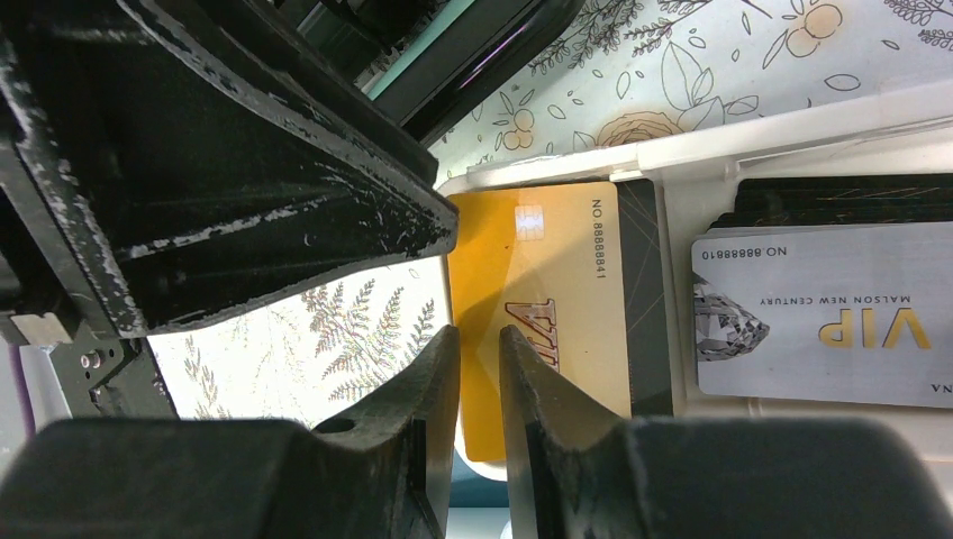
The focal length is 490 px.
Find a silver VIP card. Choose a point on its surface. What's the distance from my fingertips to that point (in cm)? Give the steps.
Where the fingertips would meet: at (478, 335), depth ≈ 14.9 cm
Silver VIP card: at (825, 313), depth ≈ 15.1 cm
Forward = object depth - fingertip depth = 15.1 - 14.9 = 0.2 cm
Right of the fingertips ≈ 10.9 cm
Down from the fingertips ≈ -0.6 cm
Distance = √(forward² + right² + down²) = √(0.2² + 10.9² + (-0.6)²) = 10.9 cm
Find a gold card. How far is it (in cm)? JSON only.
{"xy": [534, 263], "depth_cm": 15.1}
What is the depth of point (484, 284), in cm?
15.2
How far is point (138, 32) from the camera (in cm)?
8.0
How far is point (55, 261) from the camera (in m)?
0.089
